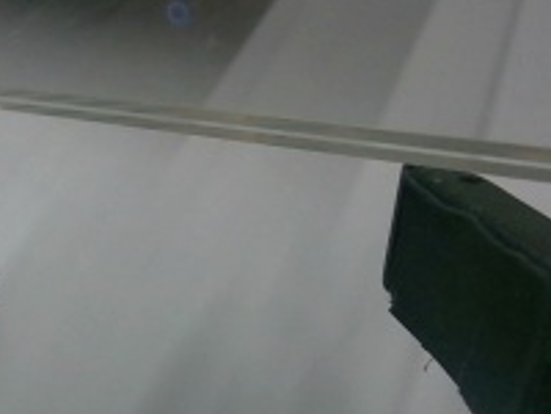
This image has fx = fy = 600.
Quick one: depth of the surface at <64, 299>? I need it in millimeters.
roughly 143 millimeters
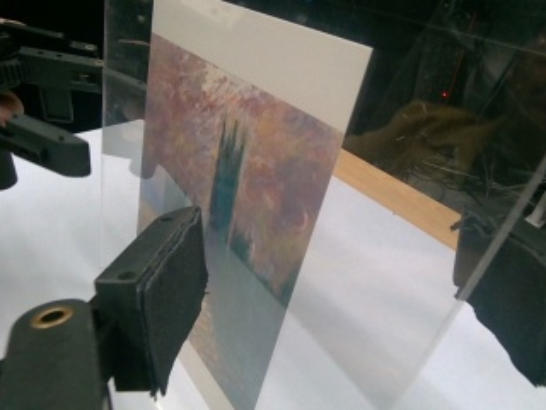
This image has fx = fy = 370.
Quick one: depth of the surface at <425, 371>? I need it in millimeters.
roughly 281 millimeters
